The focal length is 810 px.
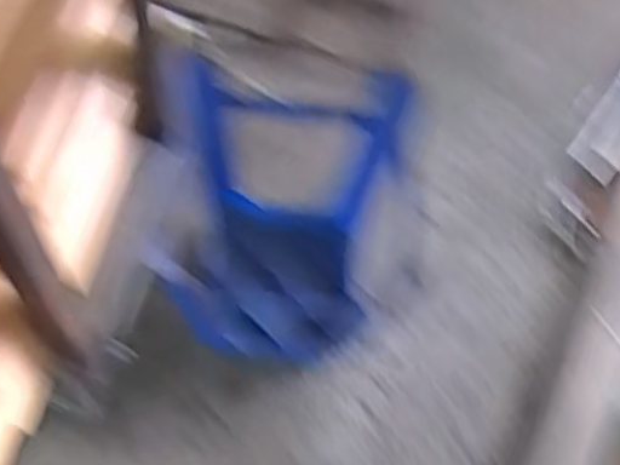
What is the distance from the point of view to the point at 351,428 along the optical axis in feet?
4.392

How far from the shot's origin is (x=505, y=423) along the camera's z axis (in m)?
1.331

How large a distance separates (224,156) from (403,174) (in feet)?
0.976

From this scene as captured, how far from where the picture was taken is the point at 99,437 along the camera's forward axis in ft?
4.201

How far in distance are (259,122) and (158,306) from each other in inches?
13.04

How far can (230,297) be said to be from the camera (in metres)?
1.272

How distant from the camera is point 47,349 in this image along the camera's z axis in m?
0.897

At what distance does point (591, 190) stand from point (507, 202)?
0.172m

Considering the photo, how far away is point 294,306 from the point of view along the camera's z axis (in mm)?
1301

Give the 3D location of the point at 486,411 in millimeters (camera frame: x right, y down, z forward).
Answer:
(291, 295, 1338)

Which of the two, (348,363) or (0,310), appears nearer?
(0,310)

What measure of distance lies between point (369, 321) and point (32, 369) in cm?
60.6

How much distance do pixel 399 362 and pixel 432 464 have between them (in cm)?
17.2

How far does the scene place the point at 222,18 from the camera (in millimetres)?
1730

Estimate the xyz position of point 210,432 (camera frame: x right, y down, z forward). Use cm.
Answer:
(-16.4, 32.9, 132.4)

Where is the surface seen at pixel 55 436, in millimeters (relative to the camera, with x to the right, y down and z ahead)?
(-398, 319, 1257)

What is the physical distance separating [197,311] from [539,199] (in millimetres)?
779

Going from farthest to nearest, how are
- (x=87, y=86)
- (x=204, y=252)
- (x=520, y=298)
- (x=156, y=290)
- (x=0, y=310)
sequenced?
(x=520, y=298) > (x=204, y=252) > (x=156, y=290) > (x=87, y=86) > (x=0, y=310)

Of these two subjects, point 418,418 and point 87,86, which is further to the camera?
point 418,418

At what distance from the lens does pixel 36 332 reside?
2.734 feet

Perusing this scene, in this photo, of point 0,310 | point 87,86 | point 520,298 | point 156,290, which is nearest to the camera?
point 0,310

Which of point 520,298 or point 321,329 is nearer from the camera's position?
point 321,329

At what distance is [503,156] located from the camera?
5.613 ft
